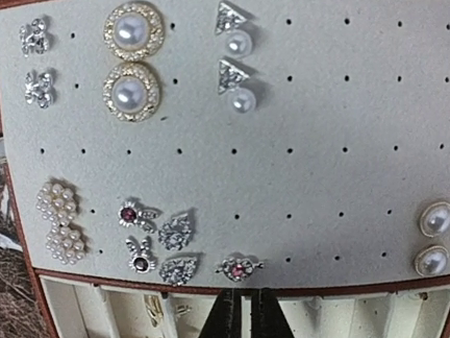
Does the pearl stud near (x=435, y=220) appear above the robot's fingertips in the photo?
Yes.
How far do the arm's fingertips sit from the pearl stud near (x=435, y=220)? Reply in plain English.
The pearl stud near (x=435, y=220) sits 6.0 centimeters from the gripper's fingertips.
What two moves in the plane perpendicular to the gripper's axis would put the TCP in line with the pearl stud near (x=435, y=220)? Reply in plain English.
To line the gripper up with the pearl stud near (x=435, y=220) in its own frame, it should move 5.5 centimeters to the right and 2.3 centimeters up.
